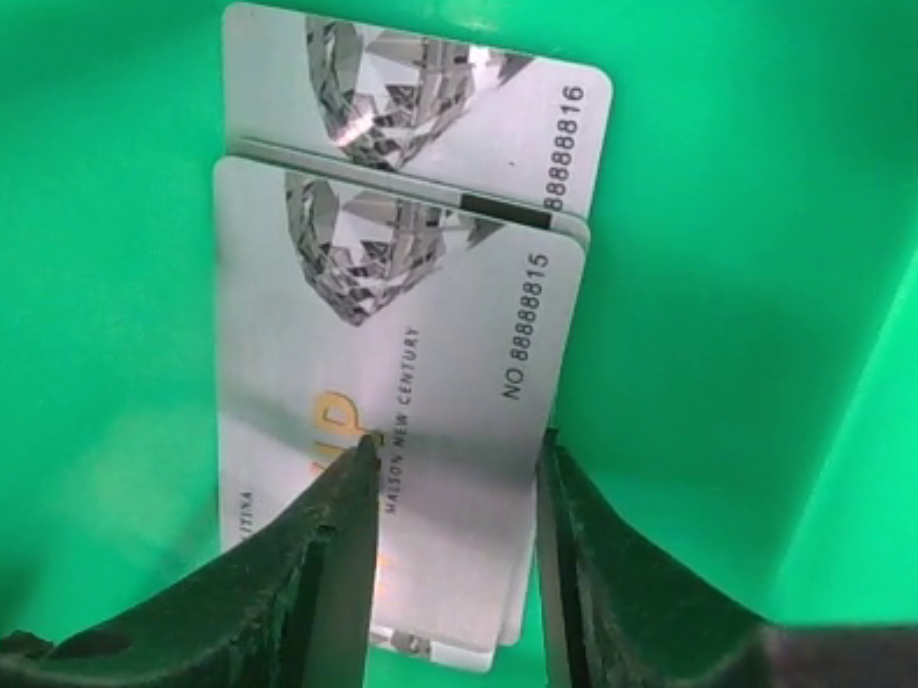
(1) If the camera swivels sideways, in which direction, right or left, is the bin seen at (895, 370) lost before it is ever centred?
Solution: left
(2) To slide the bin seen at (895, 370) away from the centre of the photo, which side of it should you push on, right or left?
Solution: left
